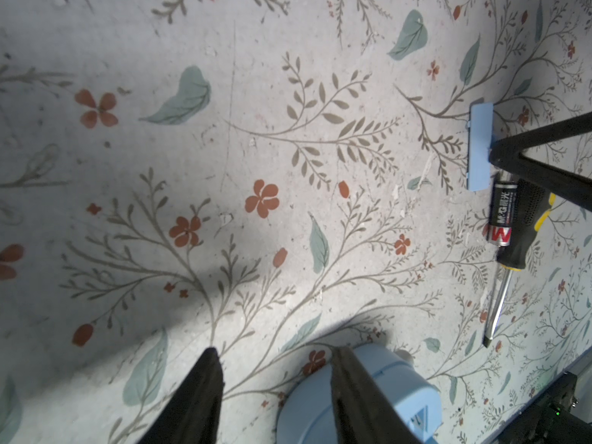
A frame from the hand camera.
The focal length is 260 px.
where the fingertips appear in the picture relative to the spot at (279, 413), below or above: above
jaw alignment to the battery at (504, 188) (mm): right 176, up 17
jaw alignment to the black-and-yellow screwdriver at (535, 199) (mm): right 202, up 8
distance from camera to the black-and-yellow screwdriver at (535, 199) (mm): 198
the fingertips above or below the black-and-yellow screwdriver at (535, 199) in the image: below
